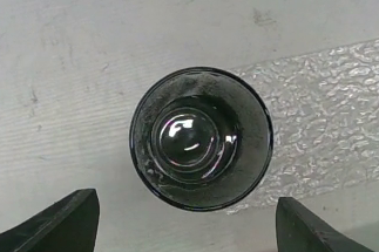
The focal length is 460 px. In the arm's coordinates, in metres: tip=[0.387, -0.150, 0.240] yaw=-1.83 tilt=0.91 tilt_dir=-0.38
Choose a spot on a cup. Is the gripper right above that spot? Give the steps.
Cup: pixel (201, 140)
Where the gripper would land: (163, 183)
Gap right in the image ≈ 0.031 m
Gap up in the image ≈ 0.029 m
Image right, in the arm's axes = (cos(yaw), sin(yaw)) = (cos(-1.83), sin(-1.83)) = (-0.256, -0.967)
Image up, in the arm's axes = (-sin(yaw), cos(yaw)) = (0.967, -0.256)
Move = gap right * image right + gap up * image up = 0.031 * (-0.256, -0.967) + 0.029 * (0.967, -0.256) = (0.020, -0.037) m
Goal = tip + move = (0.387, -0.150) + (0.020, -0.037) = (0.407, -0.187) m
Length of the move = sqrt(0.020^2 + (-0.037)^2) = 0.042 m
Lined up (within 0.02 m)? 0.042 >= 0.02, so no
